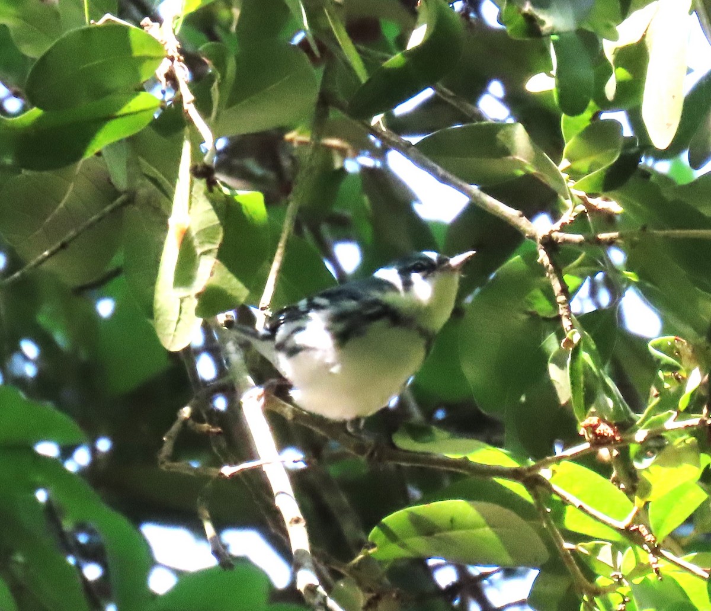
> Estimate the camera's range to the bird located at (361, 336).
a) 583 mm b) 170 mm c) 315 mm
a
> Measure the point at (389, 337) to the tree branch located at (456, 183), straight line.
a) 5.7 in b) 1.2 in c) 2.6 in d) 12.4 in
a
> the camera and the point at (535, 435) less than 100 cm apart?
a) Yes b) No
a
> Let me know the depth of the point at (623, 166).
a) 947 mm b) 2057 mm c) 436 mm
c
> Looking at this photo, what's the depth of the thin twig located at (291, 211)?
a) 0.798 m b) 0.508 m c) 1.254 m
b
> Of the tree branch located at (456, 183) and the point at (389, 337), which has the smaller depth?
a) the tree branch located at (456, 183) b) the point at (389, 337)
a
